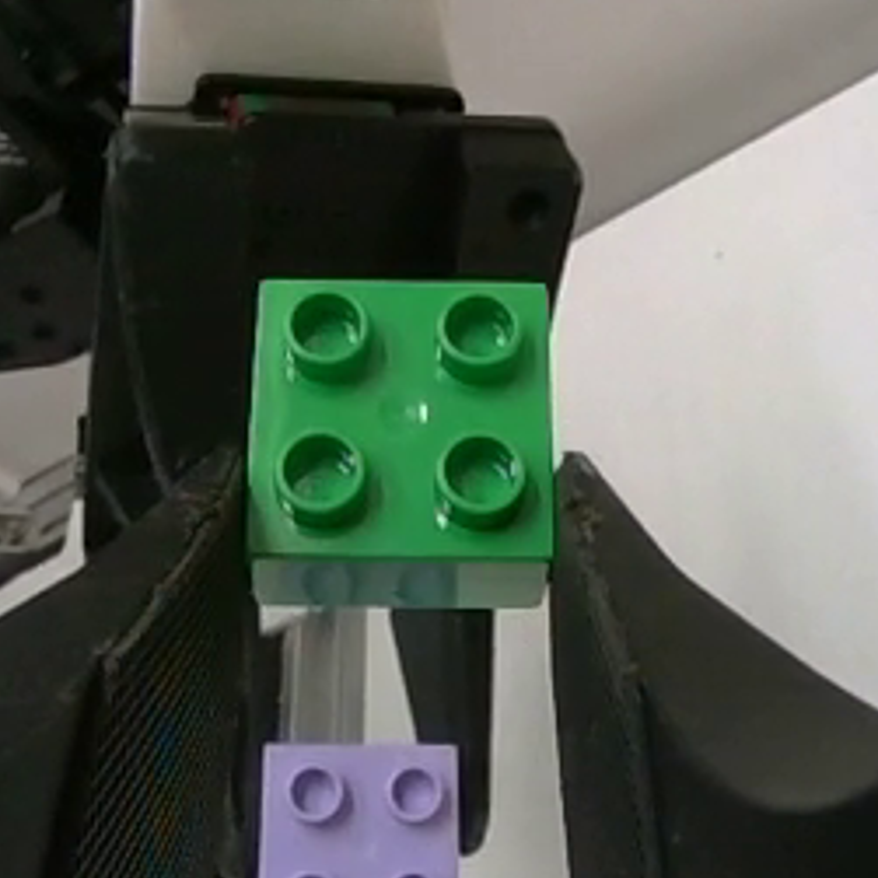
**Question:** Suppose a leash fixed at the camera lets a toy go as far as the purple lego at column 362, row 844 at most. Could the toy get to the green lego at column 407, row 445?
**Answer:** yes

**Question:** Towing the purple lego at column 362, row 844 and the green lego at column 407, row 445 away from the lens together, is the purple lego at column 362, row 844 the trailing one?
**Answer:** no

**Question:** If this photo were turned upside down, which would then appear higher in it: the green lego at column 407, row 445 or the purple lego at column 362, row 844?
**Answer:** the purple lego

